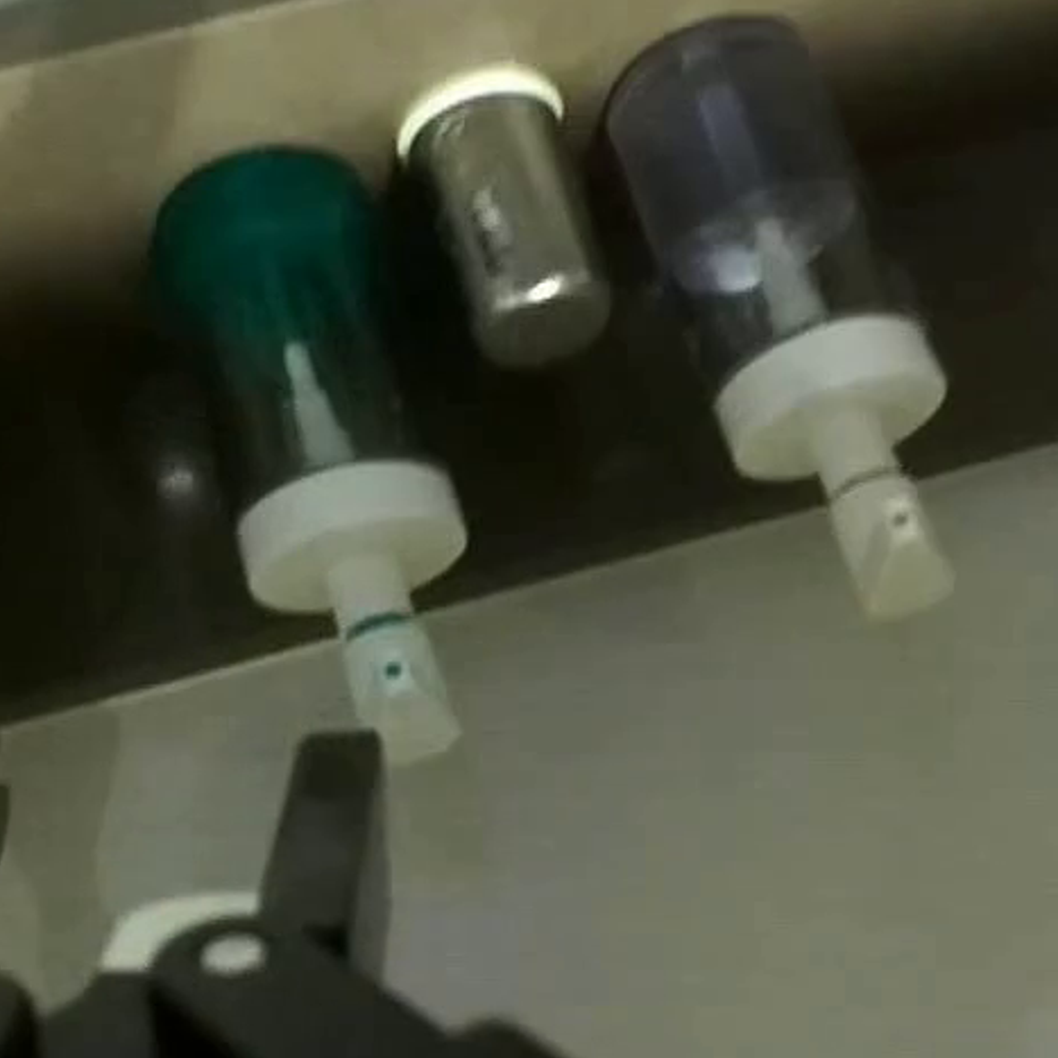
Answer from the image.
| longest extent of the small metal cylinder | 8.3 cm |
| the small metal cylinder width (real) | 3.8 cm |
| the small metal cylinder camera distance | 44.2 cm |
